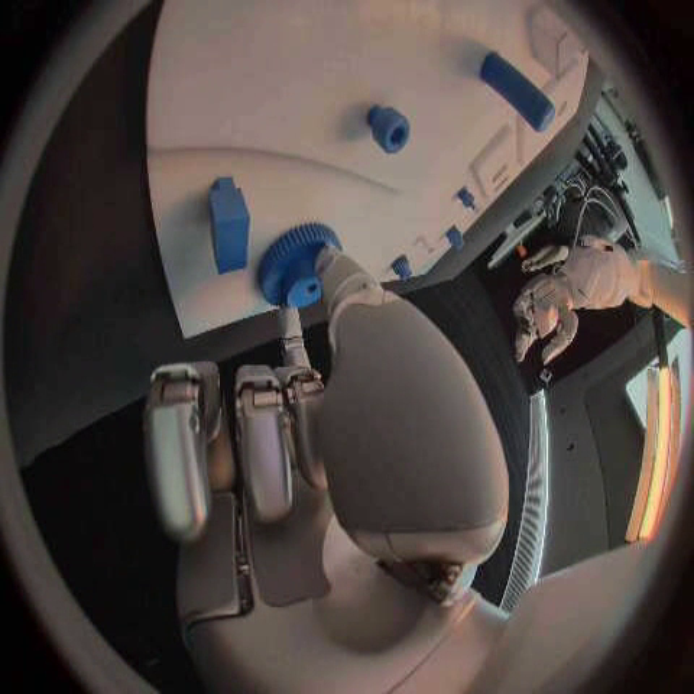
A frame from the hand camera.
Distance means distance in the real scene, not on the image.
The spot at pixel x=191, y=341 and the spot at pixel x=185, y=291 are 62 millimeters apart.
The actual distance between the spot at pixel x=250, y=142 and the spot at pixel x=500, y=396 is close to 1864 millimeters.
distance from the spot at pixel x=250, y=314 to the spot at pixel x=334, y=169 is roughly 113 millimeters
